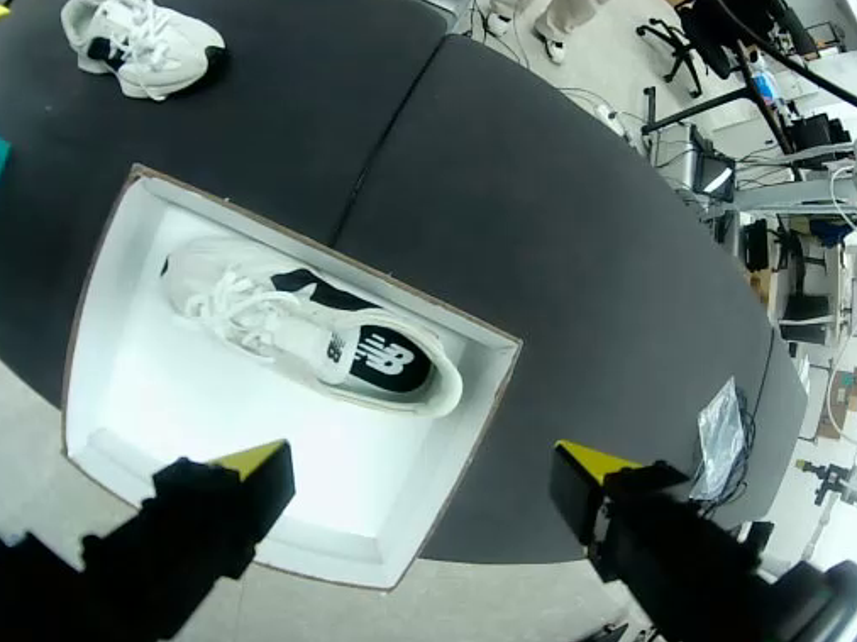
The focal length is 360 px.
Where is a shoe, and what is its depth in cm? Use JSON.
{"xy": [327, 337], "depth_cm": 27.6}
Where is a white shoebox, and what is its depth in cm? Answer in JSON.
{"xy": [161, 393], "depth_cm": 31.0}
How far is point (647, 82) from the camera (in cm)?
143.0
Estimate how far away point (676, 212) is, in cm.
49.8
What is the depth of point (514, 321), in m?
0.418
